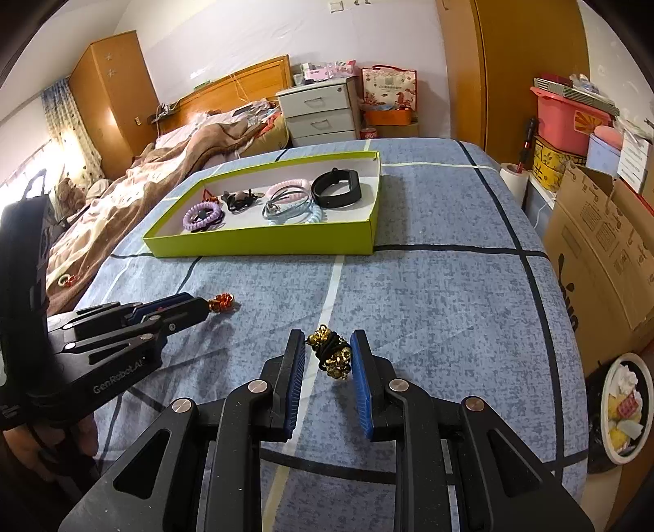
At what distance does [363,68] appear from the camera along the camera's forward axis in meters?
1.159

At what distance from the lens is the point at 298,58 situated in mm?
1253

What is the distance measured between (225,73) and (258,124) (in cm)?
86.9

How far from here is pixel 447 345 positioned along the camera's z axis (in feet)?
0.433

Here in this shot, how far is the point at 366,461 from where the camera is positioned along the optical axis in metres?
0.098

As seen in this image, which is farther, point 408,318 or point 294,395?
point 408,318

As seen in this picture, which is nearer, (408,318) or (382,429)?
(382,429)

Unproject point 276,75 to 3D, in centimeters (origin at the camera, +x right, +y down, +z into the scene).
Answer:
(-33.5, -136.1, 129.4)

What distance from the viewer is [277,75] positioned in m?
1.294

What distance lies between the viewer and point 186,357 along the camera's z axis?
0.163 m

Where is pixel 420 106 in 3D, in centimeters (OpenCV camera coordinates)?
(64.0, -113.5, 132.9)

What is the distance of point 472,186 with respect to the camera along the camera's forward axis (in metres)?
0.236

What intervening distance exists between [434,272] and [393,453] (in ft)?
0.404

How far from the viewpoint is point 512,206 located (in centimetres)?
20.1

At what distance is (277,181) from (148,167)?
140.4 cm

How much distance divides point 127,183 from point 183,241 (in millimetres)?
1496

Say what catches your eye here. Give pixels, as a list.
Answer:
- waste bin [625,409]
- red bracelet [222,302]

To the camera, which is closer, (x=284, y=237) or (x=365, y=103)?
(x=284, y=237)
